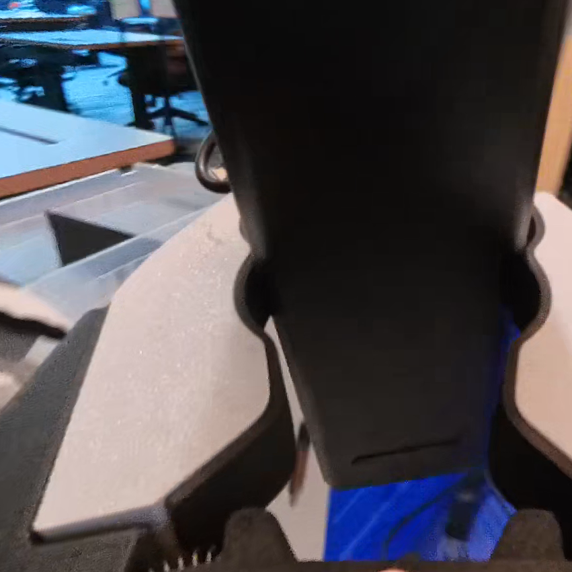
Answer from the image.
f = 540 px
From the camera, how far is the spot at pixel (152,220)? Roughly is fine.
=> 81 centimeters
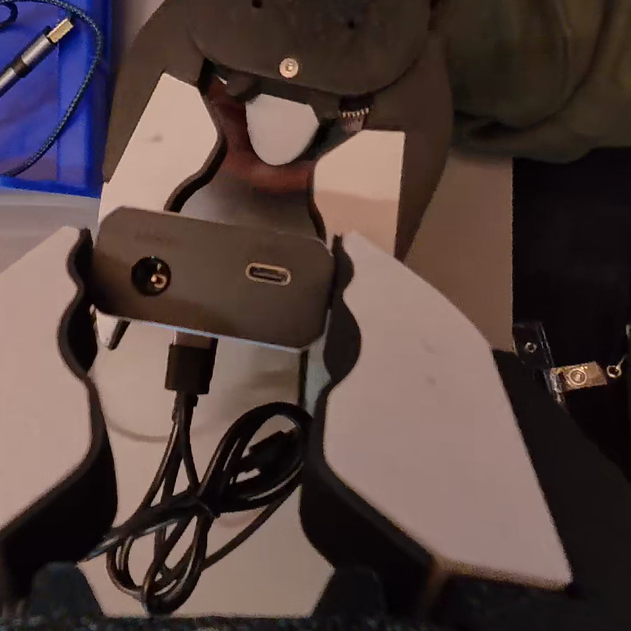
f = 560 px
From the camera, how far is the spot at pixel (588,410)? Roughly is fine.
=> 35 centimeters
